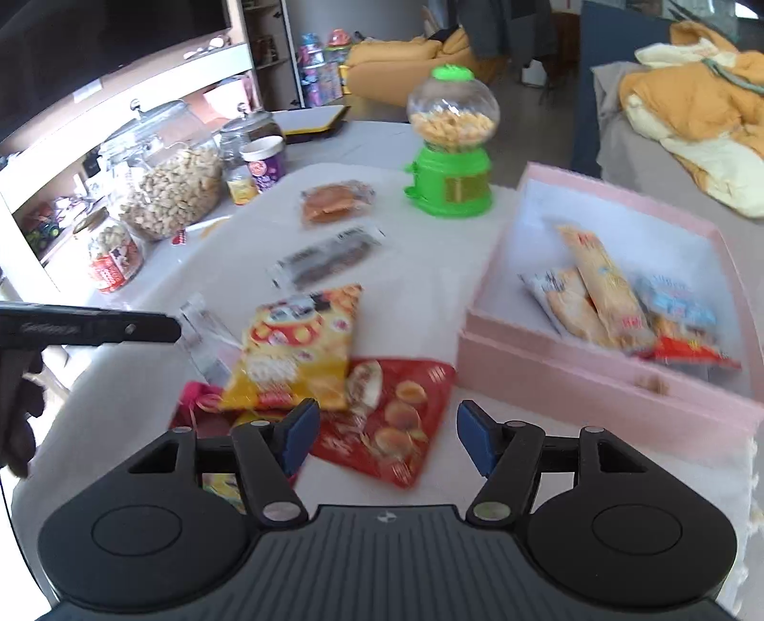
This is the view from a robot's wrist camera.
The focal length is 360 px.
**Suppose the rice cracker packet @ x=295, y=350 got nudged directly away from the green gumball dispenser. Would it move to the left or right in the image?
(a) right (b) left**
b

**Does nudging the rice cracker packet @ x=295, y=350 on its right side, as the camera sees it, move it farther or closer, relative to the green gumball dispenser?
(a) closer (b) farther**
b

